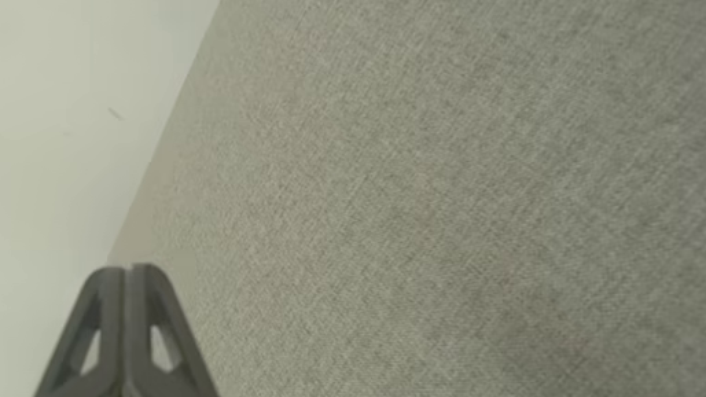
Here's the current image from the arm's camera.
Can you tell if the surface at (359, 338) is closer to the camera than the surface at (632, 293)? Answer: Nope.
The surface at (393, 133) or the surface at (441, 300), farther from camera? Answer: The surface at (393, 133) sits farther back.
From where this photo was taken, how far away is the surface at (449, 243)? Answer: 8.1 inches, roughly.
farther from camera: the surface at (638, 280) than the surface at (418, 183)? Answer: Nope.
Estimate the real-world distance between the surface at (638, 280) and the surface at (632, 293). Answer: Looks like 0.1 inches.
